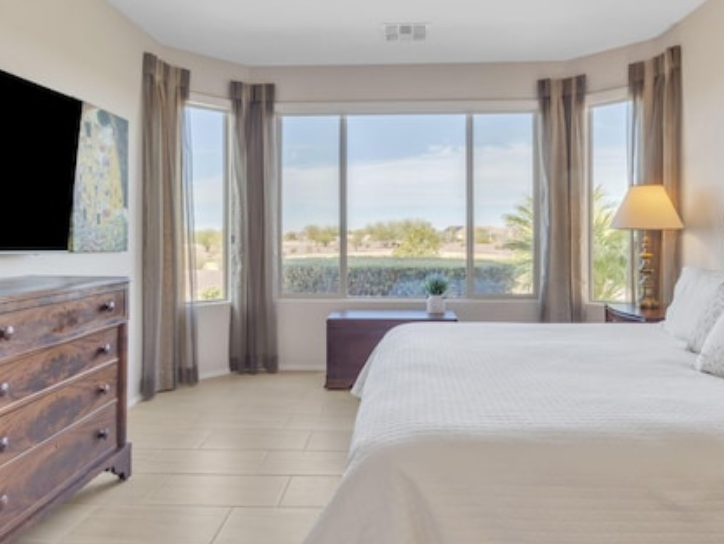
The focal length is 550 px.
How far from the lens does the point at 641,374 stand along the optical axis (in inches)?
75.7

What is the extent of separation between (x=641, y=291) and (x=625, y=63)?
1.81 metres

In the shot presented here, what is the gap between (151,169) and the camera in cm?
416

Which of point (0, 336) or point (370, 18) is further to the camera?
point (370, 18)

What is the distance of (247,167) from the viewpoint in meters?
4.77

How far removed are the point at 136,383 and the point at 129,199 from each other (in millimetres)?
1336

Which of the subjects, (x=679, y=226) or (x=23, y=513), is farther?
(x=679, y=226)

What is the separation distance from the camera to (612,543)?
1.23 m

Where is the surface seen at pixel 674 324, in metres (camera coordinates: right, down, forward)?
(1.53, 0.25, 2.65)

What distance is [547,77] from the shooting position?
457cm

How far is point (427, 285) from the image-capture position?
180 inches

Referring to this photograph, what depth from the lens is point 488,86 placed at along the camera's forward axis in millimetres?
4663

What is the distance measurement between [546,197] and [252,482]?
10.5ft

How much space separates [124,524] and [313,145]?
3.42 metres

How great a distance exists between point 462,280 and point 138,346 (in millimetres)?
2708

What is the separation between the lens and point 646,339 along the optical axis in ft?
8.39

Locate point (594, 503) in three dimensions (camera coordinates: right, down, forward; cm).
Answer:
(53, 52, 126)

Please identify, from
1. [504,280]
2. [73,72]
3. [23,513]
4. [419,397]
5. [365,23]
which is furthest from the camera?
[504,280]

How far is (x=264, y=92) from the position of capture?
476 cm

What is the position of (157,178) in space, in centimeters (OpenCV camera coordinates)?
(-155, -72, 420)

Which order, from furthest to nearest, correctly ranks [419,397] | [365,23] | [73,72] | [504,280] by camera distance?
[504,280] → [365,23] → [73,72] → [419,397]

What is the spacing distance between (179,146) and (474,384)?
342 centimetres

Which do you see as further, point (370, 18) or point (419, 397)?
point (370, 18)
